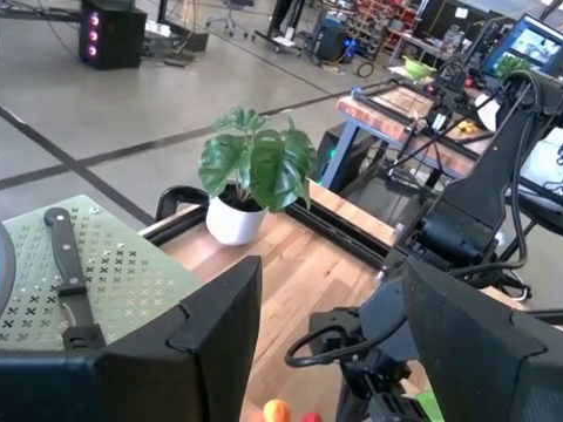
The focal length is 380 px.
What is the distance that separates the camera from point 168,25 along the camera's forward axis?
4.119 m

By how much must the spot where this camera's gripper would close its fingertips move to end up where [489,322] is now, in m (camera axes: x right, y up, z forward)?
(0.023, 0.000, -0.043)

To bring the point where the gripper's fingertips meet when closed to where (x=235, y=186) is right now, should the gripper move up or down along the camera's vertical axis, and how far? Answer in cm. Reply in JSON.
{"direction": "up", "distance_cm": 6.0}

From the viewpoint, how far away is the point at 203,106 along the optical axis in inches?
133.77

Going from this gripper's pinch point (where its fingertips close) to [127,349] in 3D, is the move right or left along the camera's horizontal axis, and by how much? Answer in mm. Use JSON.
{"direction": "left", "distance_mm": 38}

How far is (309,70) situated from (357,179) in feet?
10.886

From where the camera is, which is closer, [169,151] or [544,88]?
[544,88]

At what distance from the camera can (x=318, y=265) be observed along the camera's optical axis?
2.243 ft

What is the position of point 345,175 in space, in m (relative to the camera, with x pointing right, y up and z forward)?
(0.366, 0.204, 2.155)

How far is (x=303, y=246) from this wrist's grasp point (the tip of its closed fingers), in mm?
608

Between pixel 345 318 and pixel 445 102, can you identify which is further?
pixel 445 102

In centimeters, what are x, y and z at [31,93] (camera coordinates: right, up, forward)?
(-171.0, 80.6, 265.2)

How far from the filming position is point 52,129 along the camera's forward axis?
237.3cm

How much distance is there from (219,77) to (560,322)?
13.387 ft

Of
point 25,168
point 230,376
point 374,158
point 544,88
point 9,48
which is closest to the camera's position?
point 230,376

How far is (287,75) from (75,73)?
2.676 m

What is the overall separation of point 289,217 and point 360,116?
3.413ft

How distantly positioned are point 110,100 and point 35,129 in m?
0.744

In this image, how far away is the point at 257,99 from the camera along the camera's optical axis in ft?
13.024

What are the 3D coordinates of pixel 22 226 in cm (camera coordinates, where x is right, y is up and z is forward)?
(-23.0, -1.4, 34.5)

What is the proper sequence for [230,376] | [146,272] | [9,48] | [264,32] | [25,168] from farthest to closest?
1. [264,32]
2. [9,48]
3. [25,168]
4. [146,272]
5. [230,376]

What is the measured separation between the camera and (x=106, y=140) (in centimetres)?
246.6

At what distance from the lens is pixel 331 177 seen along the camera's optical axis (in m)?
1.898

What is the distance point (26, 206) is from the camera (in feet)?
5.863

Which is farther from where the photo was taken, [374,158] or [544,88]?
[374,158]

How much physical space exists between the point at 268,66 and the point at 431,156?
13.403 feet

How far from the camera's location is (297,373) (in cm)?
48.8
